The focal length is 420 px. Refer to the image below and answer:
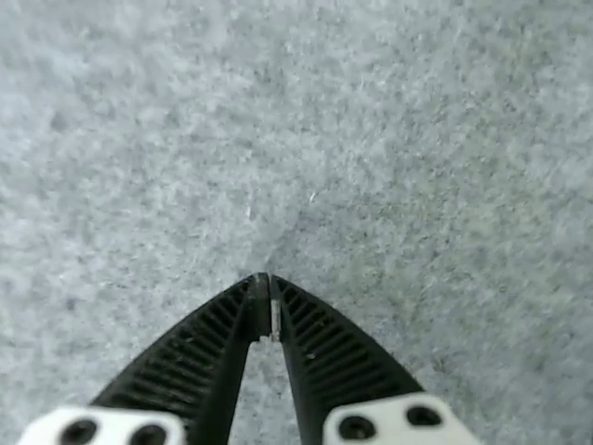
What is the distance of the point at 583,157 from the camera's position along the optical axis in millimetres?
137

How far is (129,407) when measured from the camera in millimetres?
79

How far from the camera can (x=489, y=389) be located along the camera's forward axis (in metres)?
0.148

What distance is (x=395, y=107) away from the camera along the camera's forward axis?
0.131 m

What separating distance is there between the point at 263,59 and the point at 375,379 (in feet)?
0.305

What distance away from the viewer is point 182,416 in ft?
0.250

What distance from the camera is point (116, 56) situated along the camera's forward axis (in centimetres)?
12.3

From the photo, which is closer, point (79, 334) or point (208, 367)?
point (208, 367)

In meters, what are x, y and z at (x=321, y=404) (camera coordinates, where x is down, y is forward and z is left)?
(0.035, 0.080, -0.007)

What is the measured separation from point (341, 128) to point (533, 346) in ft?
0.331

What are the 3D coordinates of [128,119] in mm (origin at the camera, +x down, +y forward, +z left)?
(-29, 127, 47)

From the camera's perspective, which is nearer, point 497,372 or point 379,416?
point 379,416

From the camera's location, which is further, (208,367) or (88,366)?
(88,366)

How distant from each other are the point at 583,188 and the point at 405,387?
0.102 meters

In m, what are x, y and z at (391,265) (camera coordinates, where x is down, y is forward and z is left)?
(0.016, 0.139, -0.035)

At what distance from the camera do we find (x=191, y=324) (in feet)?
0.339

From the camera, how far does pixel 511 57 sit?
0.131 metres

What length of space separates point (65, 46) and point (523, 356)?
0.583 ft

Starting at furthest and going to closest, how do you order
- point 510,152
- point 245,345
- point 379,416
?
point 510,152, point 245,345, point 379,416

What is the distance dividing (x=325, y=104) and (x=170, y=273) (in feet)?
0.237

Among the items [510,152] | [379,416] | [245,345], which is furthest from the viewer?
[510,152]

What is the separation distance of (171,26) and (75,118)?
0.039 metres

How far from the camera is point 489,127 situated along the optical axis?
5.28 inches
